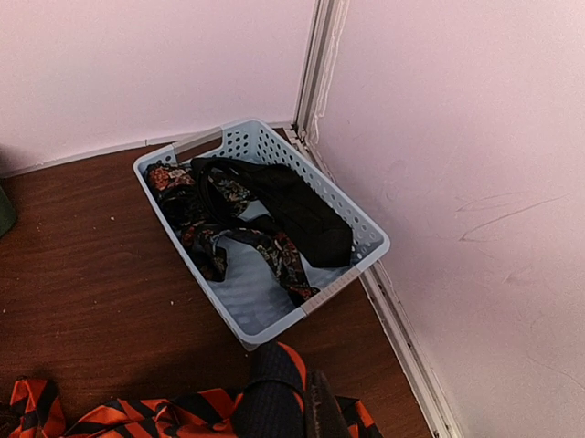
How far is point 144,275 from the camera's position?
0.371 metres

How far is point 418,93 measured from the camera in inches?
13.39

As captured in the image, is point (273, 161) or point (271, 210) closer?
point (271, 210)

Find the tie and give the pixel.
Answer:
[164, 411]

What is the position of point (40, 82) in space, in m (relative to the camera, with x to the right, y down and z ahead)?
(-0.435, -0.228, 0.368)

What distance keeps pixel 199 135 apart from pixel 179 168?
0.197 feet

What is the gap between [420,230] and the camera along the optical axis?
388mm

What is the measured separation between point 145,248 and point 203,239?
10.4 centimetres

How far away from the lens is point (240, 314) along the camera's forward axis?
0.358 m

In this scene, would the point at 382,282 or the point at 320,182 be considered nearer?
the point at 320,182

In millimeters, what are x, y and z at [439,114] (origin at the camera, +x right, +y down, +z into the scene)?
(163, -117, 318)

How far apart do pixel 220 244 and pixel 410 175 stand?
0.272m

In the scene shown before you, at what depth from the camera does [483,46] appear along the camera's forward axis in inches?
9.20

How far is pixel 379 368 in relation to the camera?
34.1cm

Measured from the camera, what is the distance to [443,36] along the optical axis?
276mm

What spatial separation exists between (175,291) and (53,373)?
200 millimetres

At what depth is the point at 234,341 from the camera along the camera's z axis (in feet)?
1.113
